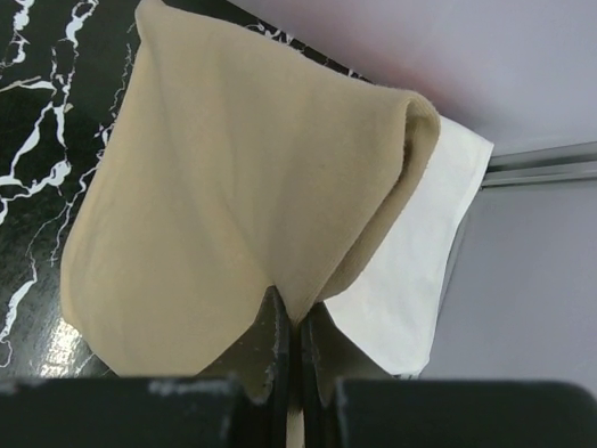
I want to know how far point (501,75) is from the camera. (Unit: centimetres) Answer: 34.9
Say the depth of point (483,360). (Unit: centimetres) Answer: 43.6
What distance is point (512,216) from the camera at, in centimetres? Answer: 47.1
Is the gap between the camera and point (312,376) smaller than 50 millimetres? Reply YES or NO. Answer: NO.
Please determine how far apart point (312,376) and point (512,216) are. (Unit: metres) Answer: 0.455
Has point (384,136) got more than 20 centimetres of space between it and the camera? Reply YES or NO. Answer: NO.
